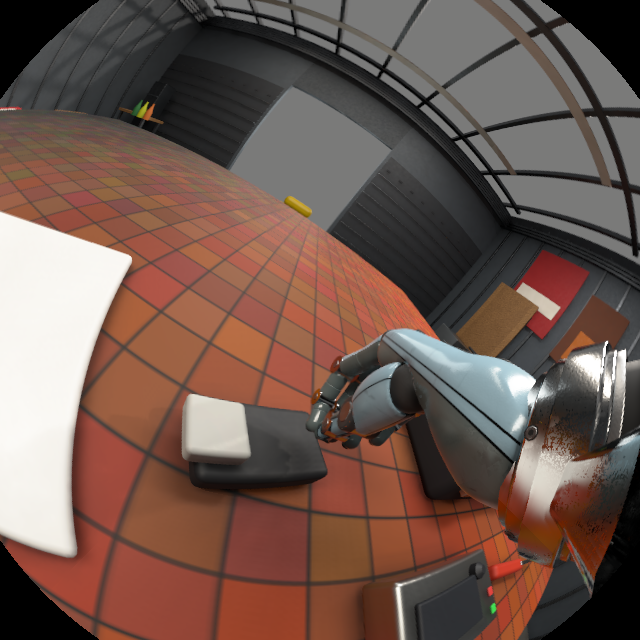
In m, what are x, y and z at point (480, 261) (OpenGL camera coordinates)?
(3.919, 1.428, -4.666)

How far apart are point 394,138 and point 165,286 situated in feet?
16.973

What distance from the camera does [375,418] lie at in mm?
109

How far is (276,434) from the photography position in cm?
19.7

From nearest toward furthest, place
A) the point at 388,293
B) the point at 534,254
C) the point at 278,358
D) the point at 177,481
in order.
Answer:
the point at 177,481, the point at 278,358, the point at 388,293, the point at 534,254

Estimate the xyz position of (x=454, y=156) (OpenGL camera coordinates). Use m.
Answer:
(2.796, 3.398, -3.463)

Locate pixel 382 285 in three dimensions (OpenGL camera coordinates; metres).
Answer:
(0.457, 0.252, -1.657)

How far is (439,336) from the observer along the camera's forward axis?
397.1cm

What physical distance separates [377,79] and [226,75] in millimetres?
3166

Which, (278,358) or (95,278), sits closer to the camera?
(95,278)

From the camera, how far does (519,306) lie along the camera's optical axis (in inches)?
122.82

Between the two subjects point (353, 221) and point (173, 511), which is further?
point (353, 221)

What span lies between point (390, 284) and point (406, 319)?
0.898 m

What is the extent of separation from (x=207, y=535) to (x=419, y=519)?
288mm

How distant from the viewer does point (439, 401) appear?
0.217 ft

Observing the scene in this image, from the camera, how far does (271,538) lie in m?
0.136

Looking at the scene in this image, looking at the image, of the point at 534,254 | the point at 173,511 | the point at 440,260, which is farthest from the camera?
the point at 440,260

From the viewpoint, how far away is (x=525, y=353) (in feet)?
9.058

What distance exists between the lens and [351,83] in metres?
2.949

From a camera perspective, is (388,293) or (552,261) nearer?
(388,293)

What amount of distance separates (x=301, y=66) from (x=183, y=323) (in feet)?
18.733

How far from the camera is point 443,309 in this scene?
16.930ft

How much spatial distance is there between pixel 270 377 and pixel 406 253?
514.0 centimetres
